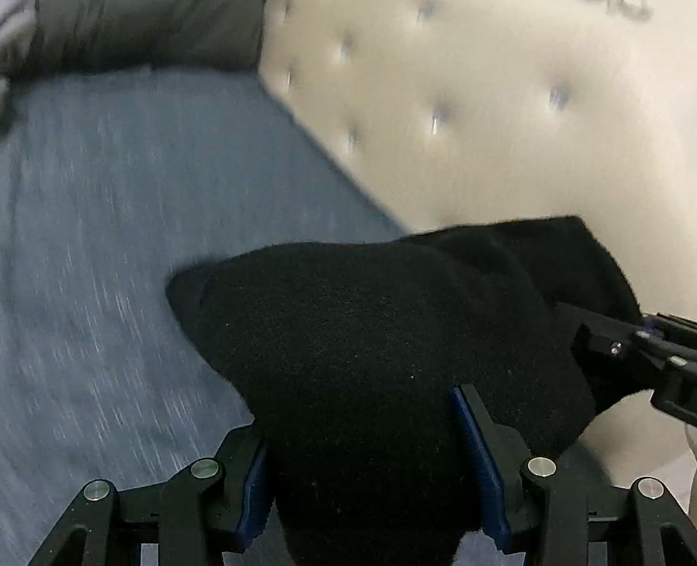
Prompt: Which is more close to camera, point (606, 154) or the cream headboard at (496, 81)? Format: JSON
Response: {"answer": "point (606, 154)"}

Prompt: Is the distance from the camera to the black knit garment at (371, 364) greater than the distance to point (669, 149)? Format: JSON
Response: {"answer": false}

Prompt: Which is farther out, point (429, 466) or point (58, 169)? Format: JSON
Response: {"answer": "point (58, 169)"}

